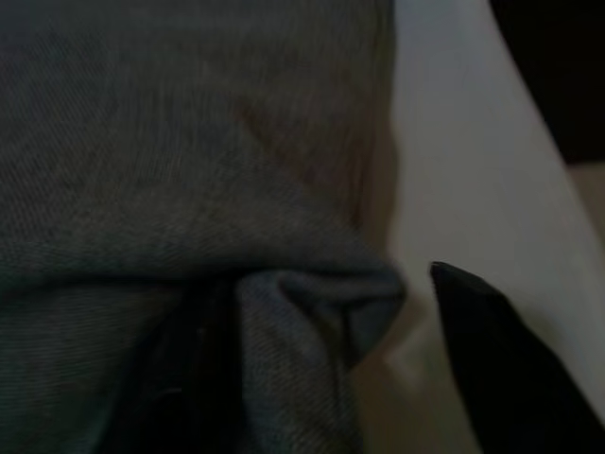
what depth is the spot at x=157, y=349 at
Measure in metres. 0.073
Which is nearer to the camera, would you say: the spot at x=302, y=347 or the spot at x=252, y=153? spot at x=302, y=347
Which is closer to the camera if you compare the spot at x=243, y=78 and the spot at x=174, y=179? spot at x=174, y=179
